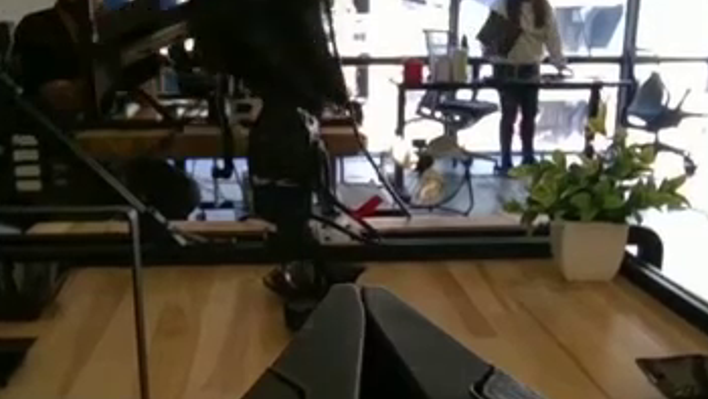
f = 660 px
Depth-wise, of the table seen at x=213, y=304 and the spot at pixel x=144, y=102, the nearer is the table seen at x=213, y=304.
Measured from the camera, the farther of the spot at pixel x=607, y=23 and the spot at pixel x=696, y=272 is the spot at pixel x=607, y=23.
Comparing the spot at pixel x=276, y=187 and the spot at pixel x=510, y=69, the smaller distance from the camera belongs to the spot at pixel x=276, y=187.
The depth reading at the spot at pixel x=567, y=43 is 4.55 m.
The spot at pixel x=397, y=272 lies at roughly 0.75 m from the camera.
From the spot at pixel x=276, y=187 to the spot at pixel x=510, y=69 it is 3.80 m.
